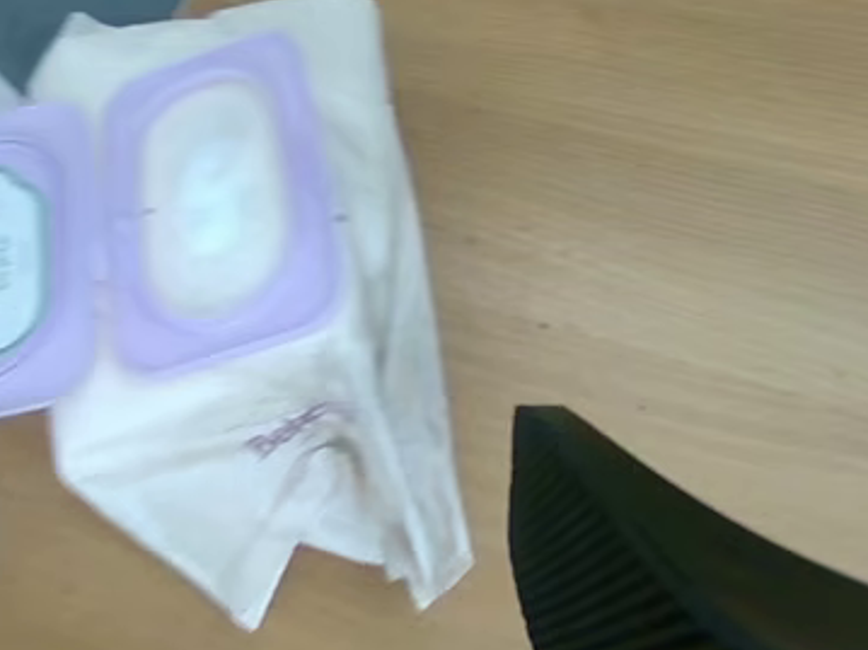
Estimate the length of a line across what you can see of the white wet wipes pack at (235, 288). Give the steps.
Actual span ~ 16.9 cm
Endpoints: (201, 21), (274, 591)
Span in pixels = sqrt((274 - 201)**2 + (591 - 21)**2) = 575 px
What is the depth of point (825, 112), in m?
0.34
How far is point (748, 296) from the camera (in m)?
0.31
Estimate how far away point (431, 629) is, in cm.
27.0
